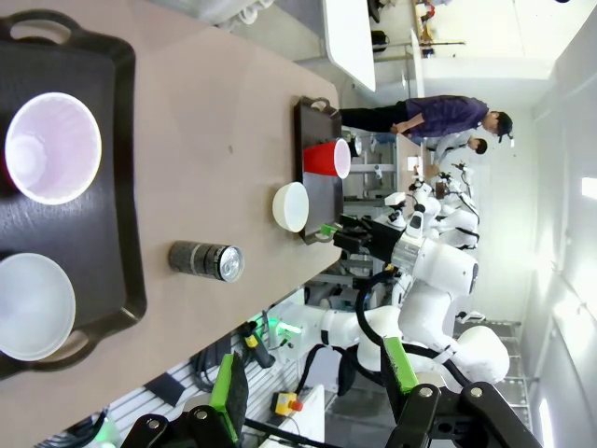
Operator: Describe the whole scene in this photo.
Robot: The view appears turned on its side and shows a table with dark trays, cups, a bowl and a dark can. White robot arms stand beside the table, and gripper fingers with green strips reach in at the edge. Behind them is a bright white room with people standing further back.
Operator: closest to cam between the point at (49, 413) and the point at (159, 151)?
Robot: point at (49, 413)
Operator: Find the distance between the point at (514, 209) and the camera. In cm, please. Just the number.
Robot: 454.2
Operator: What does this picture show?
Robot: It shows a robot workspace where a tabletop holds trays and containers next to white robot arms.
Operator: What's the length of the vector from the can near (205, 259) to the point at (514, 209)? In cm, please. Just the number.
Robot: 546.1
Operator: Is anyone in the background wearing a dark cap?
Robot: Yes, one person is.
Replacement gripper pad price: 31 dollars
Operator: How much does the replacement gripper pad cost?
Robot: 31 dollars
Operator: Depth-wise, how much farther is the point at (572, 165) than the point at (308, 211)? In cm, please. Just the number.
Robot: 228.9
